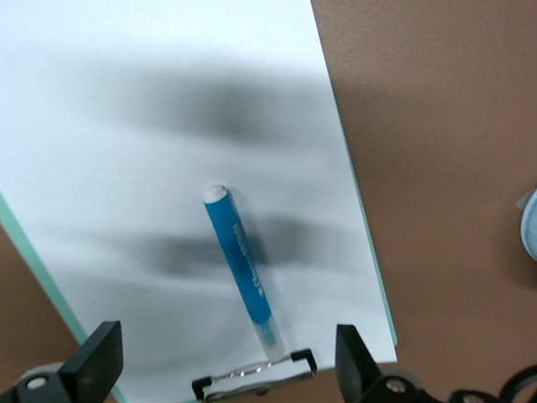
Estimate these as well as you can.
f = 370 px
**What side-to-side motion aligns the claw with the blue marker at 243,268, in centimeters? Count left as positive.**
-0.3

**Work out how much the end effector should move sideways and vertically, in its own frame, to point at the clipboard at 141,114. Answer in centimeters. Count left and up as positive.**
(+5.5, +10.3)

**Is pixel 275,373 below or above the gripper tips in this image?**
below

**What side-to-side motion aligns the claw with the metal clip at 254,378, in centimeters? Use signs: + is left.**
-1.0

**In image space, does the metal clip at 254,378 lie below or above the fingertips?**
below

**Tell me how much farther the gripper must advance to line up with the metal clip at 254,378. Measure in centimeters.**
10.2

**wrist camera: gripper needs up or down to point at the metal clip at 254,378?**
down

